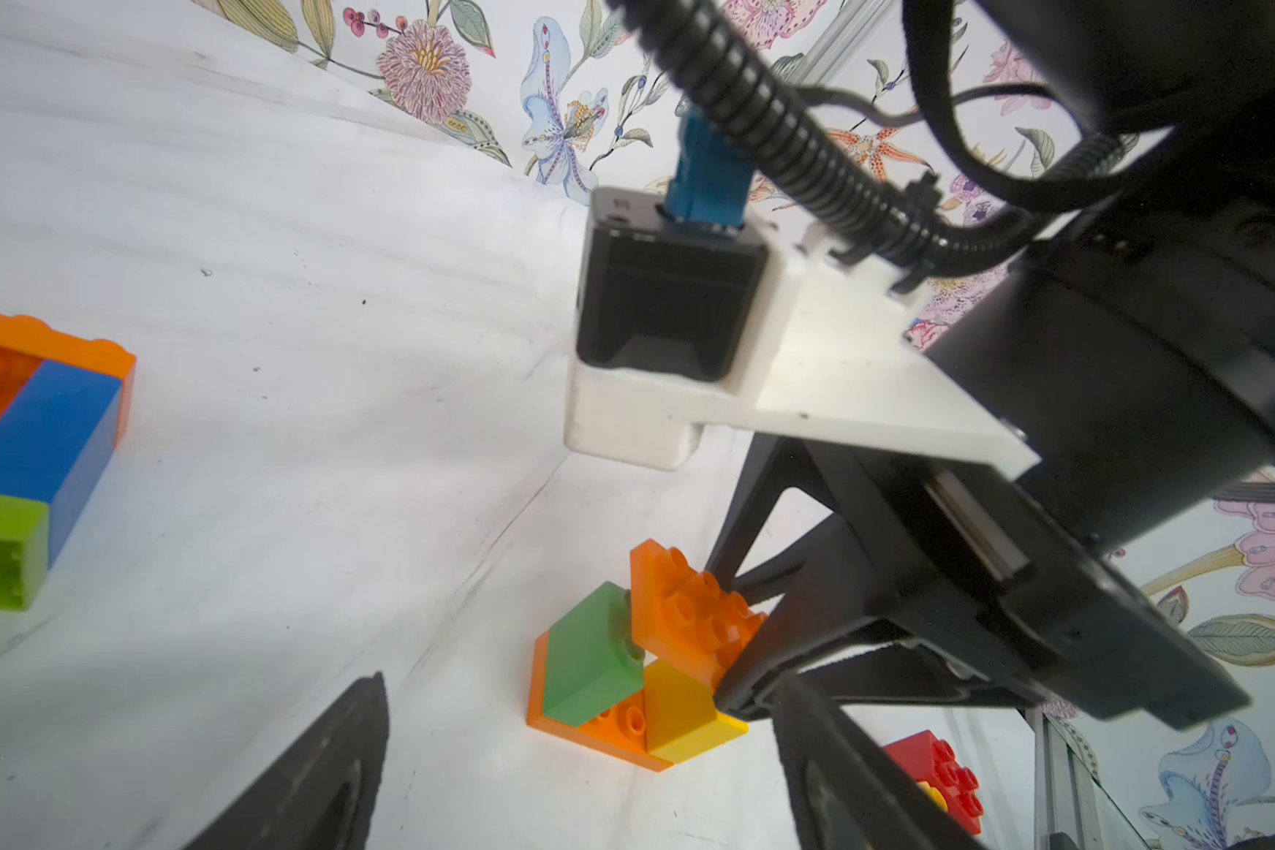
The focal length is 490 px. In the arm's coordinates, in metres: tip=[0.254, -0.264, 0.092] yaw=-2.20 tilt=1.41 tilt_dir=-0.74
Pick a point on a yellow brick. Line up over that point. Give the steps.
Yellow brick: at (686, 723)
Where the gripper would land: (405, 824)
Error right in the picture ≈ 0.077 m
Error up in the picture ≈ 0.031 m
Picture right, in the arm's axes = (cos(yaw), sin(yaw)) = (cos(-2.20), sin(-2.20)) = (-0.589, -0.808)
Picture up, in the arm's axes = (-sin(yaw), cos(yaw)) = (0.808, -0.589)
Move = error right * picture right + error up * picture up = 0.077 * (-0.589, -0.808) + 0.031 * (0.808, -0.589) = (-0.020, -0.080) m
Target = tip + move = (0.254, -0.264) + (-0.020, -0.080) = (0.234, -0.344) m
Distance to move = sqrt((-0.020)^2 + (-0.080)^2) = 0.082 m
Lined up before moving (within 0.02 m)? 0.082 >= 0.02, so no
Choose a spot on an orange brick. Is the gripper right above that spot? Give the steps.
Orange brick: at (690, 623)
Where the gripper would land: (405, 824)
Error right in the picture ≈ 0.042 m
Error up in the picture ≈ 0.034 m
Picture right, in the arm's axes = (cos(yaw), sin(yaw)) = (cos(-2.20), sin(-2.20)) = (-0.589, -0.808)
Picture up, in the arm's axes = (-sin(yaw), cos(yaw)) = (0.808, -0.589)
Move = error right * picture right + error up * picture up = 0.042 * (-0.589, -0.808) + 0.034 * (0.808, -0.589) = (0.003, -0.054) m
Target = tip + move = (0.254, -0.264) + (0.003, -0.054) = (0.257, -0.318) m
Distance to move = sqrt(0.003^2 + (-0.054)^2) = 0.054 m
Lined up (within 0.02 m)? 0.054 >= 0.02, so no
